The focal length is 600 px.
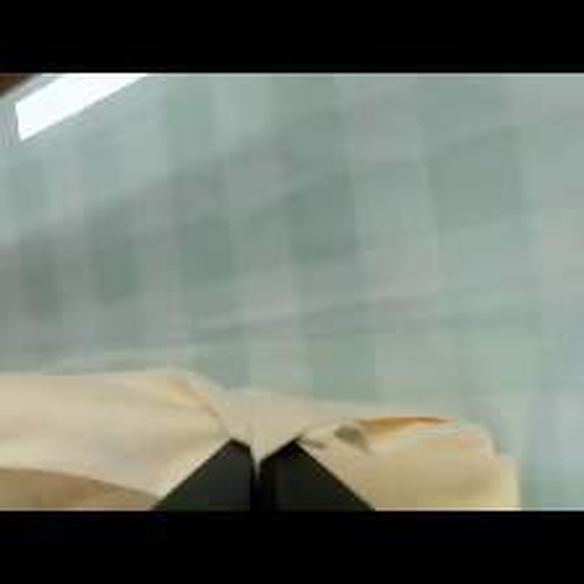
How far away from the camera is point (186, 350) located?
374 mm

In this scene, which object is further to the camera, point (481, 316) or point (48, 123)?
point (48, 123)

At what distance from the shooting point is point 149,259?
0.39 m

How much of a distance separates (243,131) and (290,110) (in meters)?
0.03

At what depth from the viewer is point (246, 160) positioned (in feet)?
1.12

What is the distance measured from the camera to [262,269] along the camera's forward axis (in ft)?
1.11

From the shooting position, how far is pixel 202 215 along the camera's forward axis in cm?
36.2

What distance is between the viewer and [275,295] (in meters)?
0.34

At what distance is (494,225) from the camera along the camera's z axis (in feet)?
0.88

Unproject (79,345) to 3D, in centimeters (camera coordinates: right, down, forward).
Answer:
(-12.5, 1.5, 42.9)

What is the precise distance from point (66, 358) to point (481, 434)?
29.1 centimetres

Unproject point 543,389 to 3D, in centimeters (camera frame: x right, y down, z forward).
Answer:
(12.7, 2.9, 26.3)

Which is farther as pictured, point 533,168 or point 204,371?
point 204,371

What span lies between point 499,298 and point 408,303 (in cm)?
4.2

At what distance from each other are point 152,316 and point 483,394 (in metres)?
0.21

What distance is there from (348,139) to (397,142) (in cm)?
2.7

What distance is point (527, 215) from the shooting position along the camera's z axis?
0.26 meters

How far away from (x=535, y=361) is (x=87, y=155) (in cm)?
31.1

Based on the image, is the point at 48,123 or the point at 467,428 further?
the point at 48,123

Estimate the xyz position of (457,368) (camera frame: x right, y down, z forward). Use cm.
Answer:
(9.6, 2.1, 28.2)

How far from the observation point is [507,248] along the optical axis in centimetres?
26.6
